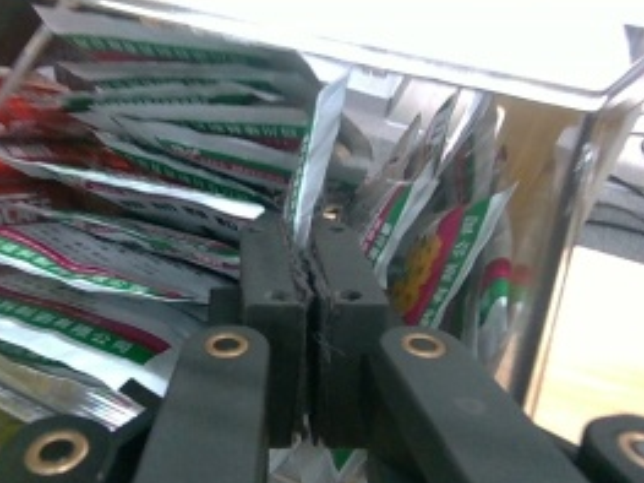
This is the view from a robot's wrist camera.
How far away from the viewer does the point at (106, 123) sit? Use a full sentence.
In camera coordinates, the point at (106, 123) has a depth of 0.139m.
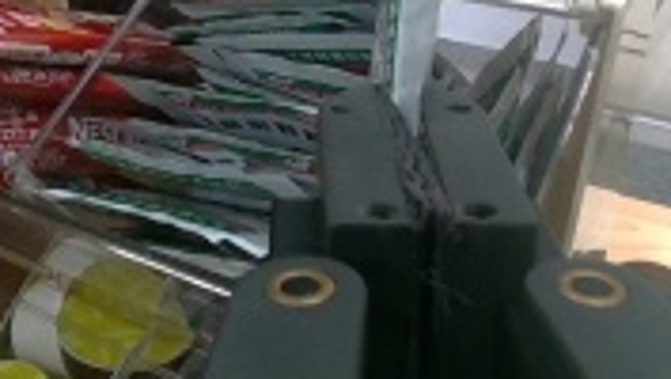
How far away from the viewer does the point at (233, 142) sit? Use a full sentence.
In camera coordinates, the point at (233, 142) has a depth of 0.222m.
